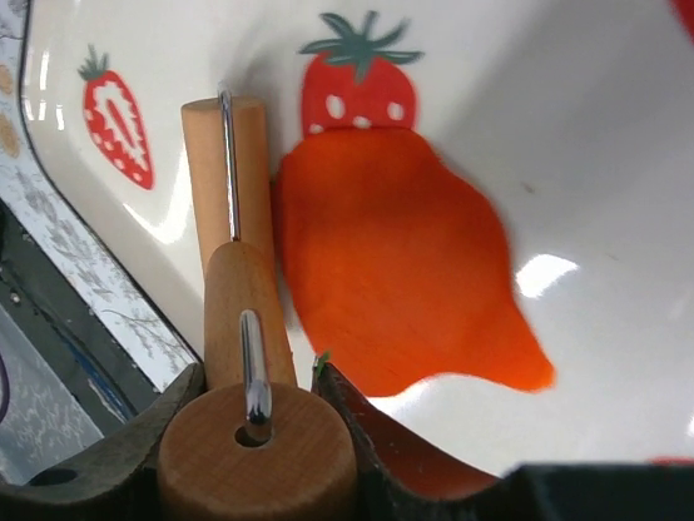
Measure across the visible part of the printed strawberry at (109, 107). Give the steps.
Physical size ≈ 6.4 cm
Endpoints: (91, 46), (131, 180)
Apparent size = √((131 − 91)² + (180 − 46)²) = 140 px
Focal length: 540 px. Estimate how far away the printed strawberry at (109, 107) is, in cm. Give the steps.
Depth = focal length × physical size ÷ apparent size = 540 × 6.4 ÷ 140 = 24.7 cm
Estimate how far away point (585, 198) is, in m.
0.148
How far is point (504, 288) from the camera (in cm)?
17.4
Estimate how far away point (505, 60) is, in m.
0.146
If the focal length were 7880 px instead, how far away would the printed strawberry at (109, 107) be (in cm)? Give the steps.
Depth = focal length × physical size ÷ apparent size = 7880 × 6.4 ÷ 140 = 360.2 cm
